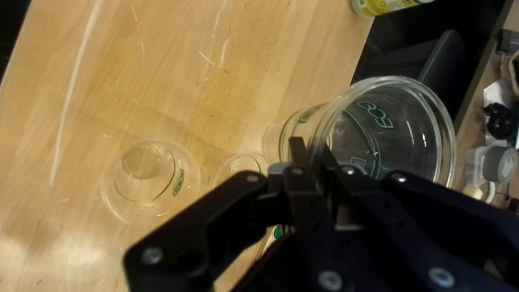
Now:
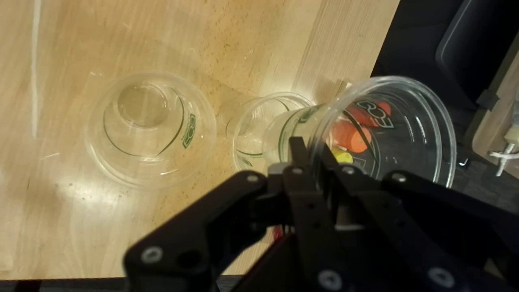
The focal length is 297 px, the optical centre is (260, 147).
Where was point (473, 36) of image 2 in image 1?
hidden
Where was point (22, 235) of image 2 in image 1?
[24, 271]
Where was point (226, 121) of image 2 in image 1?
[209, 175]
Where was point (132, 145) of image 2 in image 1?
[129, 193]
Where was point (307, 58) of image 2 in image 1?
[276, 126]
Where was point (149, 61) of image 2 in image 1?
[150, 127]
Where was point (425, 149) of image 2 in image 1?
moved
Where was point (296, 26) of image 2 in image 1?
[267, 103]
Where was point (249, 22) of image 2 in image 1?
[230, 99]
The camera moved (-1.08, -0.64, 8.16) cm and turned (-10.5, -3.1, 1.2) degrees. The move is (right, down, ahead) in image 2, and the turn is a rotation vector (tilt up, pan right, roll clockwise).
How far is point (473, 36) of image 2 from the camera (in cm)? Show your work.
In image 1: hidden, so can't triangulate
Depth ≈ 112.5 cm
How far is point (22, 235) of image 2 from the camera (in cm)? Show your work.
In image 1: (24, 271)
Lens distortion: small
With the camera's turn undone = (24, 271) rotated by (10.5, 3.1, -1.2) degrees = (63, 212)
Parallax in x = 63 - 22 = 41 px
Pixels from centre = 63 - 260 = -197 px
Depth = (focal length · move right - pixels from centre · move ahead) / parallax = (297 · (-1.08) - (-197) · 8.16) / 41 = (-320.76 - (-1607.52)) / 41 = 1286.76 / 41 = 31.4 cm
